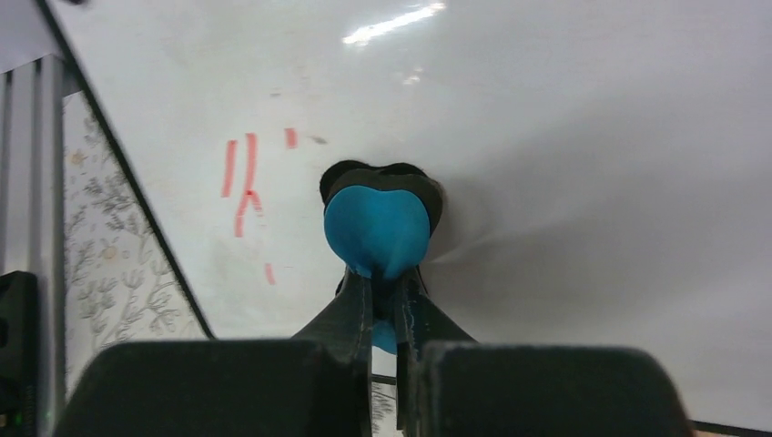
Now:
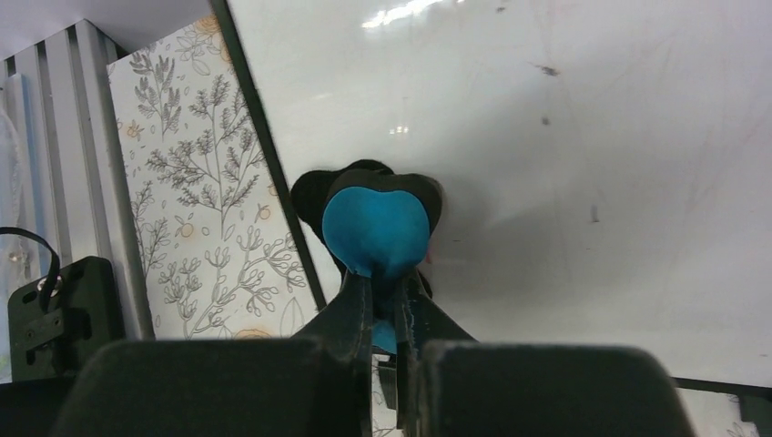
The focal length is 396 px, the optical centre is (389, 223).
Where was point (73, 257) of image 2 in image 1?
[5, 269]
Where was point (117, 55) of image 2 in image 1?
[78, 87]
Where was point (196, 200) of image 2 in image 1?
[121, 226]
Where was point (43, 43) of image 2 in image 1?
[11, 72]
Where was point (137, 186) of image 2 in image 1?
[73, 209]
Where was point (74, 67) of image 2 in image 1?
[34, 96]
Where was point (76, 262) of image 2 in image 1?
[5, 275]
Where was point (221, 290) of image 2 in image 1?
[131, 309]
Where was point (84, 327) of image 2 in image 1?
[2, 335]
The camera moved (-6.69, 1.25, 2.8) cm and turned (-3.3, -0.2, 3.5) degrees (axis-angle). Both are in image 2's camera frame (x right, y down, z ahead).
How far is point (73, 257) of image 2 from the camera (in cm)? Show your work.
In image 1: (5, 269)
Lens distortion: small
With the camera's turn undone = (5, 269) rotated by (3.3, 0.2, -3.5) degrees = (13, 269)
Shift in x = 13 - 73 = -60 px
Pixels from centre = 13 - 389 = -376 px
Depth = (focal length × move right - pixels from centre × move ahead) / shift = (396 × (-6.69) - (-376) × 2.8) / (-60) = (-2649.24 - (-1052.8)) / (-60) = -1596.44 / (-60) = 26.6 cm
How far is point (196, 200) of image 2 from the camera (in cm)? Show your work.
In image 1: (121, 226)
Lens distortion: small
With the camera's turn undone = (121, 226) rotated by (3.3, 0.2, -3.5) degrees = (123, 219)
Shift in x = 123 - 196 = -73 px
Pixels from centre = 123 - 389 = -266 px
Depth = (focal length × move right - pixels from centre × move ahead) / shift = (396 × (-6.69) - (-266) × 2.8) / (-73) = (-2649.24 - (-744.8)) / (-73) = -1904.44 / (-73) = 26.1 cm
